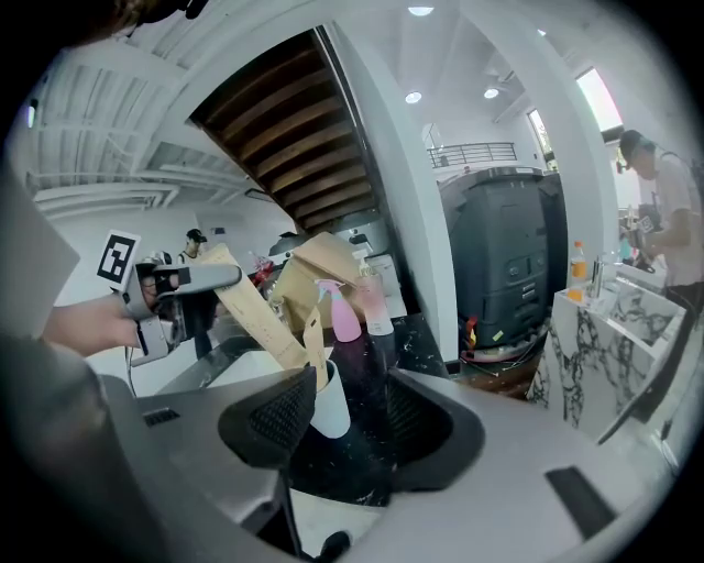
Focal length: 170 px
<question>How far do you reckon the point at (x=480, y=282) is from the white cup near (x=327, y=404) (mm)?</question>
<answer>Roughly 889 mm.</answer>
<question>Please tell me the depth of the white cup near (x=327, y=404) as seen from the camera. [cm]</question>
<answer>Roughly 19.4 cm.</answer>
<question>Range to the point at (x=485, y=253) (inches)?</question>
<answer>Roughly 26.6 in.</answer>
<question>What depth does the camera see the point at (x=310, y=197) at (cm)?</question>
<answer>Roughly 209.0 cm.</answer>
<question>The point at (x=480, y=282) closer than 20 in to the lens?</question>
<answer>No.</answer>
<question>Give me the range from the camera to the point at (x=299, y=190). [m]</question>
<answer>Roughly 1.984 m.</answer>
